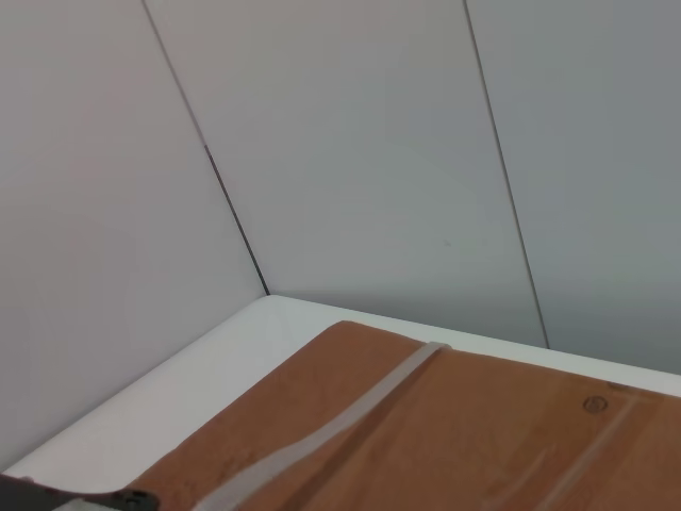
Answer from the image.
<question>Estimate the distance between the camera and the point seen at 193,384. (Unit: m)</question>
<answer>~0.827 m</answer>
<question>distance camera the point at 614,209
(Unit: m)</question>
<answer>~0.541 m</answer>
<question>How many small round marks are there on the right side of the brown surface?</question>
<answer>One</answer>
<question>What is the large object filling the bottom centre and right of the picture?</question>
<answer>A flat brown surface with pale strips</answer>
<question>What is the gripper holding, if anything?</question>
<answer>Nothing that can be seen</answer>
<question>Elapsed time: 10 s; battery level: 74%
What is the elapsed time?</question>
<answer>The elapsed time is 10 s.</answer>
